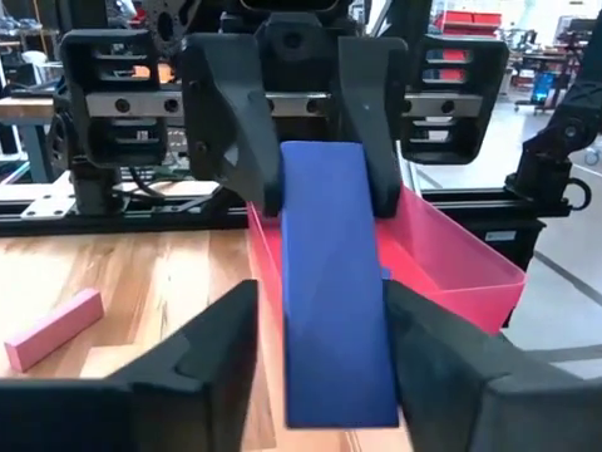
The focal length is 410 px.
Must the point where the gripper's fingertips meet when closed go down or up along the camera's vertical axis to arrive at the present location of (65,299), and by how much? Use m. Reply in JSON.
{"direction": "down", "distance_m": 0.047}

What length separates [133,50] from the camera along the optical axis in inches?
6.65

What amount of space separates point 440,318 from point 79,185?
18.94 inches

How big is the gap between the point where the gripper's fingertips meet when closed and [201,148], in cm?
8.7

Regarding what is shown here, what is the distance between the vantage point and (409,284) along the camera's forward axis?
1.364 feet

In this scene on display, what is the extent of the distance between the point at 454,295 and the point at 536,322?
5.936ft

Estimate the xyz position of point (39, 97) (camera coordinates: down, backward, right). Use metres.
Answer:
(-0.459, -1.405, -0.933)

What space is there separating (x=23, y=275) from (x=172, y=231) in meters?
0.163

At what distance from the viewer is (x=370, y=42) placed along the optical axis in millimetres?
156

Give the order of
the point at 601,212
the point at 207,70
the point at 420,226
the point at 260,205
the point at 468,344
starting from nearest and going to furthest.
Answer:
1. the point at 468,344
2. the point at 260,205
3. the point at 207,70
4. the point at 420,226
5. the point at 601,212

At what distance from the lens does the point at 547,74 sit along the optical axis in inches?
198.55

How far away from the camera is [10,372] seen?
0.920 feet

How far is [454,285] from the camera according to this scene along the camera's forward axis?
387 mm

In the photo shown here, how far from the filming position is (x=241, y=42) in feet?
0.502

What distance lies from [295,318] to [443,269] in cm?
34.0

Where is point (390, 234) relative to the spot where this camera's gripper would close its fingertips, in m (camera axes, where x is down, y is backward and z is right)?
(-0.010, -0.396, 0.104)

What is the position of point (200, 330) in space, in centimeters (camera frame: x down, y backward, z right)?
(1.9, -7.3, -1.8)

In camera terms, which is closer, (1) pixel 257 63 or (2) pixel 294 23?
(1) pixel 257 63

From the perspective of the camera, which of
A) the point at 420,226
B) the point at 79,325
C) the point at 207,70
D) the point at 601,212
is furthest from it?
the point at 601,212

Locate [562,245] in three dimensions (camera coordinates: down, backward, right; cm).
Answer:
(11.9, -252.2, 159.3)

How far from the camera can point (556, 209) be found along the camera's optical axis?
0.594m

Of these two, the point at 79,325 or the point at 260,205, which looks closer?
the point at 260,205

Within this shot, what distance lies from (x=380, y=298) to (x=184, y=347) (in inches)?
2.00

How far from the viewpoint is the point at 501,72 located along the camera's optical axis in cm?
18.1

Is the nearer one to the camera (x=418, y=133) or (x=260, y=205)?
(x=260, y=205)

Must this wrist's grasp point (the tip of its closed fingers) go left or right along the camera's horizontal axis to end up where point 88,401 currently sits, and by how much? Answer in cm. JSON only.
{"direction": "left", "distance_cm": 2.4}

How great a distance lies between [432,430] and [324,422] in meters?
0.022
